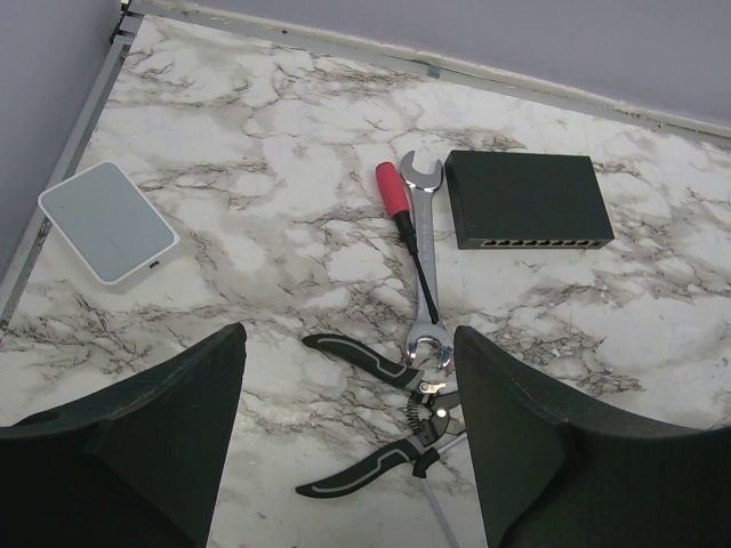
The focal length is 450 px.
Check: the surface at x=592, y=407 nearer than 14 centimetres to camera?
Yes.
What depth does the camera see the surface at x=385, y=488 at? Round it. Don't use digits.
Thirty-four centimetres.
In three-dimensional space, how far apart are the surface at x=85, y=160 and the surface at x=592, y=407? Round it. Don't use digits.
Forty-six centimetres.
